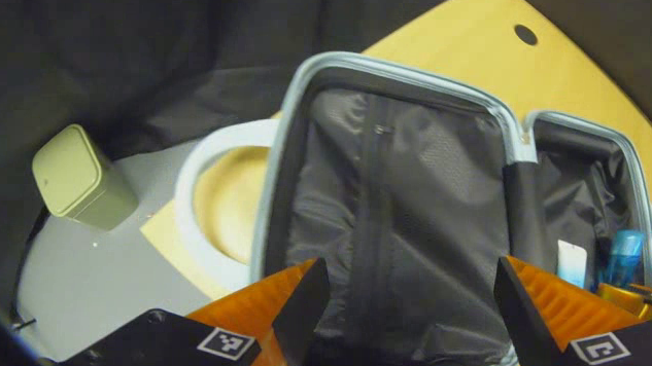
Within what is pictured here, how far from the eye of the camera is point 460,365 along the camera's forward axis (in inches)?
10.13

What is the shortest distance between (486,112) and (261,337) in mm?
331

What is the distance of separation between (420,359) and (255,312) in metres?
0.239

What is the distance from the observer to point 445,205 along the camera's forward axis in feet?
0.992

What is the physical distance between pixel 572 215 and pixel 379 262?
27.9cm

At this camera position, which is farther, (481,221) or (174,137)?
(174,137)

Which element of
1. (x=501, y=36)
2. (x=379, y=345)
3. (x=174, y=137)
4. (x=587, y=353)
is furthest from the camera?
(x=174, y=137)

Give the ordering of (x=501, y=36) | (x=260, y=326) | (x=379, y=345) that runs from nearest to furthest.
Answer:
(x=260, y=326), (x=379, y=345), (x=501, y=36)

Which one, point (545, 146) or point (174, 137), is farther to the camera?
point (174, 137)

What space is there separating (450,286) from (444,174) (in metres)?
0.128

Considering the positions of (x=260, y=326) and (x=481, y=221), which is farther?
(x=481, y=221)

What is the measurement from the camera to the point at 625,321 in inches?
2.58

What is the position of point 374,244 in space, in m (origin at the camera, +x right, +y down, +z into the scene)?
(0.042, 0.065, 0.300)

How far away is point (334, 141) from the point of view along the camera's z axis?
32.1 centimetres

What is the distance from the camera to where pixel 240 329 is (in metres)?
0.098

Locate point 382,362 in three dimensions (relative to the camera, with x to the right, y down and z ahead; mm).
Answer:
(38, 197, 270)

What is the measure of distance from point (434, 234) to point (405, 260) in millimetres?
39

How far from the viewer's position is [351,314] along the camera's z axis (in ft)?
0.933

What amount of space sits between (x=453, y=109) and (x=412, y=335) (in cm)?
27.1

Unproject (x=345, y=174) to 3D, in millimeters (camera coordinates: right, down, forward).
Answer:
(19, -9, 317)

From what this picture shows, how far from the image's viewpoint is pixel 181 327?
88 mm

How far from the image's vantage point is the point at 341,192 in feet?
1.030

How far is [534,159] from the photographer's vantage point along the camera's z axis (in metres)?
0.285
